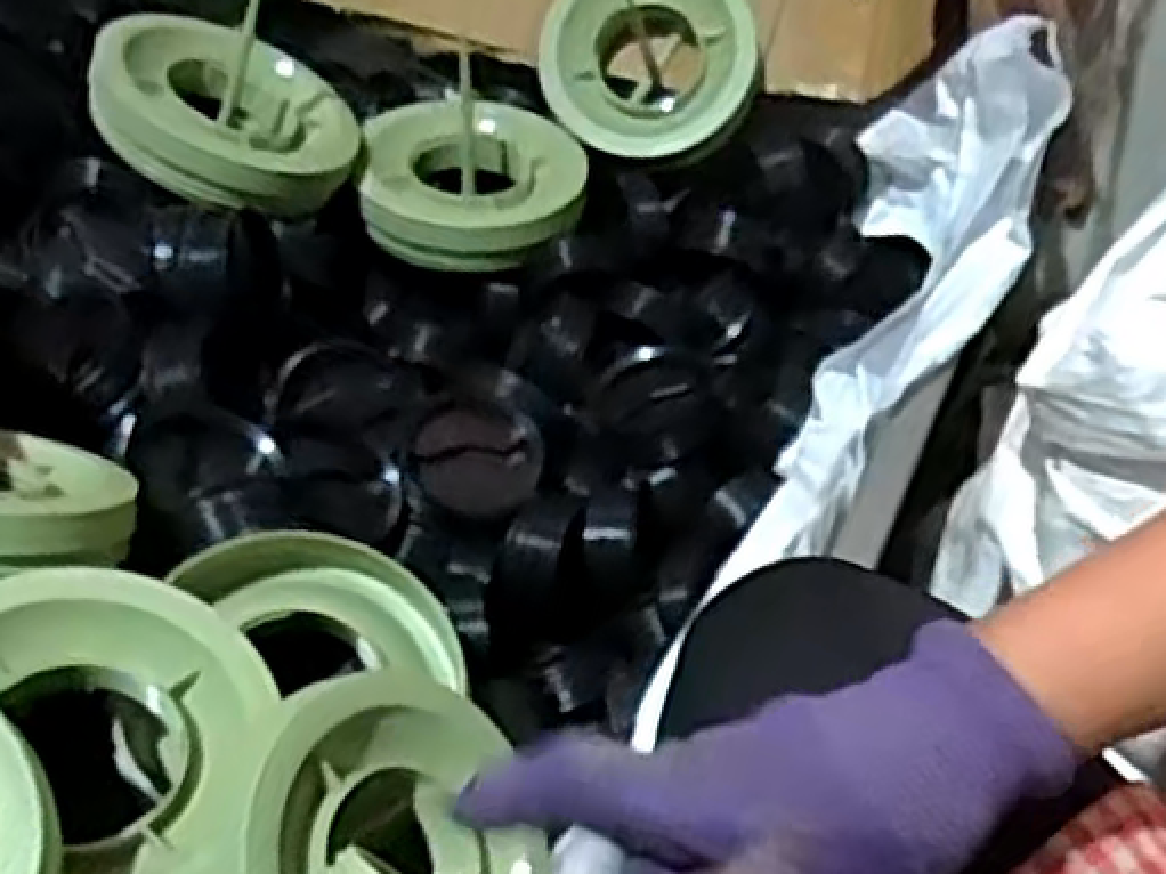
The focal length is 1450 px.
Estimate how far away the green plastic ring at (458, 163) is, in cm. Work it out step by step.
Edge pixels: (358, 170), (589, 169)
Actual span ≈ 13.4 cm
Apparent span = sqrt((589 - 358)^2 + (170 - 169)^2) = 231 px
Depth = focal length * actual span / apparent span = 1450 * 13.4 / 231 = 84.1 cm
